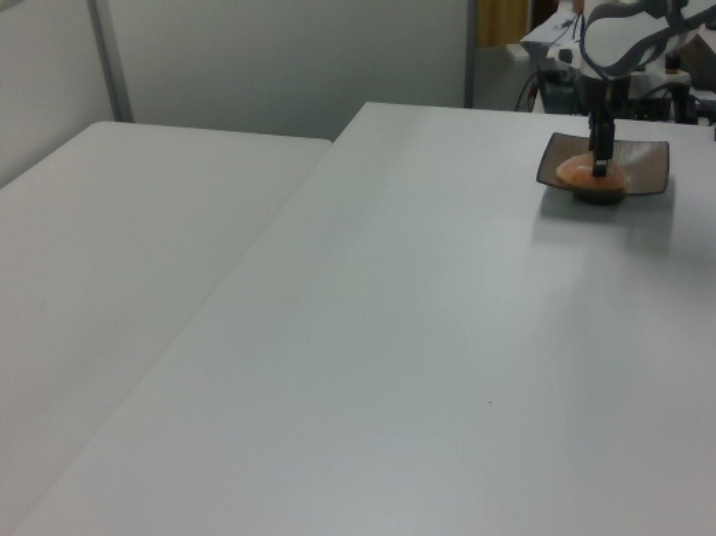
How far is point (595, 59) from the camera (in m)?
1.193
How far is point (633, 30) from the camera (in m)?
1.135
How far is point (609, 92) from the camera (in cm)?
133.8
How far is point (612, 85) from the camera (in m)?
1.330
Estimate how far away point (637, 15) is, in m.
1.123
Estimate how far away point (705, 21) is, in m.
1.067
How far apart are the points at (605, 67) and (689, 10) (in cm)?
14.5
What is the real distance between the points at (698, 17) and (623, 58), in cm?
11.9
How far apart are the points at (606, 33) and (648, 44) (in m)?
0.060
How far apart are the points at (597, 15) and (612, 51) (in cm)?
5.7
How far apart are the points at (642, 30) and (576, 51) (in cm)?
21.9
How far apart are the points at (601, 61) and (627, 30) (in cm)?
5.7
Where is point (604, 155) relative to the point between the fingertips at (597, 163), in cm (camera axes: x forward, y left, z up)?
-8.5, 1.7, -0.3
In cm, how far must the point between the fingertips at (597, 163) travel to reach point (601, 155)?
8.7
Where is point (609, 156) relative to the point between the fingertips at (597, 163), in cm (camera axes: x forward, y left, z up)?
-8.8, 0.9, -0.6
